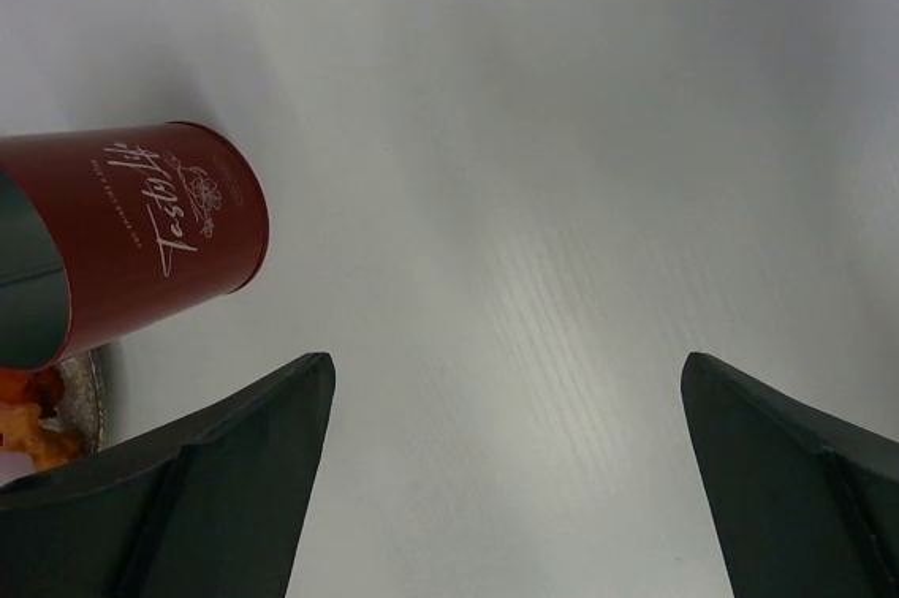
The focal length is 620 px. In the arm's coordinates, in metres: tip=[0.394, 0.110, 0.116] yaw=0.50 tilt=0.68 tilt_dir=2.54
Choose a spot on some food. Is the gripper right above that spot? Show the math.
Food: pixel (51, 448)
Going straight down, the gripper lands at: (600, 269)
Gap right in the picture ≈ -0.303 m
Gap up in the picture ≈ -0.119 m
Picture right, in the arm's axes = (cos(yaw), sin(yaw)) = (cos(0.50), sin(0.50)) = (0.878, 0.479)
Picture up, in the arm's axes = (-sin(yaw), cos(yaw)) = (-0.479, 0.878)
Move = gap right * picture right + gap up * picture up = -0.303 * (0.878, 0.479) + (-0.119) * (-0.479, 0.878) = (-0.209, -0.250) m
Target = tip + move = (0.394, 0.110) + (-0.209, -0.250) = (0.185, -0.140) m
Length of the move = sqrt((-0.209)^2 + (-0.250)^2) = 0.326 m
Lined up (within 0.02 m)? 0.326 >= 0.02, so no
